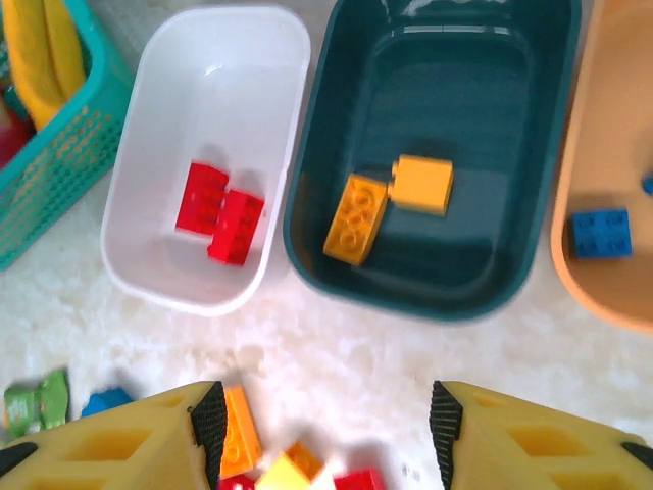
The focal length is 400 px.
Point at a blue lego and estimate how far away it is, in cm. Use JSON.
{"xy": [600, 233], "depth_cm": 26.2}
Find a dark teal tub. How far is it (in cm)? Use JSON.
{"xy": [449, 61], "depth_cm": 32.5}
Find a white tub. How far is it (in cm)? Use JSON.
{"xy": [219, 123], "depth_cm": 39.0}
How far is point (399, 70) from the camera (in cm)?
33.8
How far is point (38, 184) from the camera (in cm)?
36.9
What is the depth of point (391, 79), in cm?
34.0
